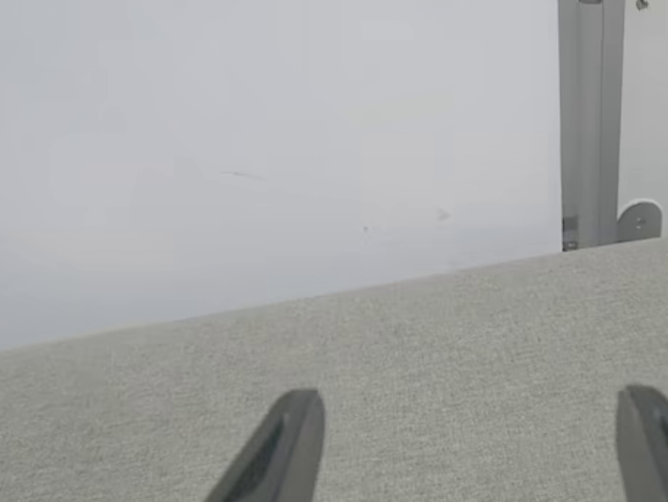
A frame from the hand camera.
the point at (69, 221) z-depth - 56.6cm
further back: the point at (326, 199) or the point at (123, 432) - the point at (326, 199)
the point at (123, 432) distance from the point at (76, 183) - 24.8cm
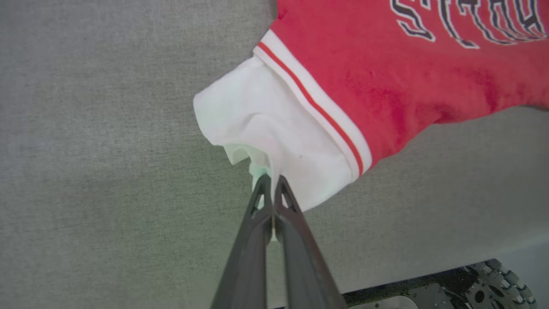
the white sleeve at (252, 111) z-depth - 14.0cm
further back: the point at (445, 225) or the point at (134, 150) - the point at (445, 225)
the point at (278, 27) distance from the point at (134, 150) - 13.3cm
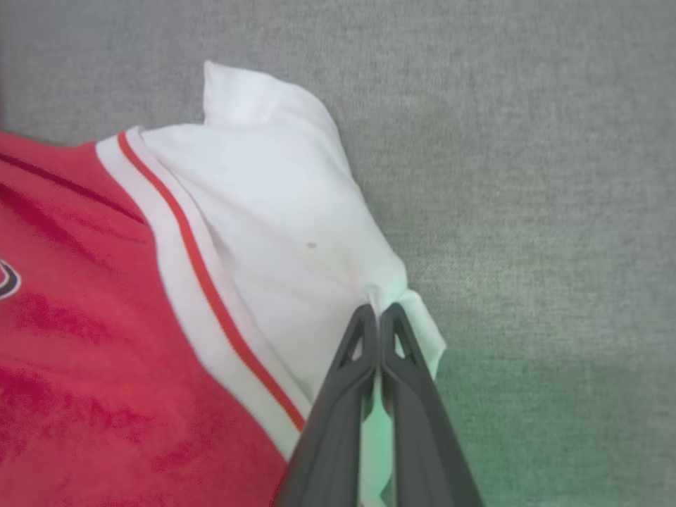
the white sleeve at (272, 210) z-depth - 11.8cm
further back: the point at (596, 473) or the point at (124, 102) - the point at (124, 102)
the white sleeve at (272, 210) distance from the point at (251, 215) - 0.8cm
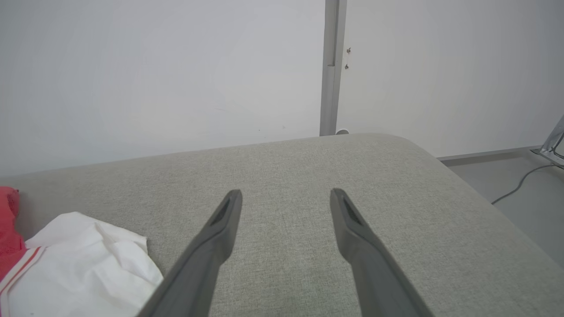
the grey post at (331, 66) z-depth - 55.6cm
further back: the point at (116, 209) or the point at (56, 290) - the point at (116, 209)
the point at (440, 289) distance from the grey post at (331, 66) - 51.3cm
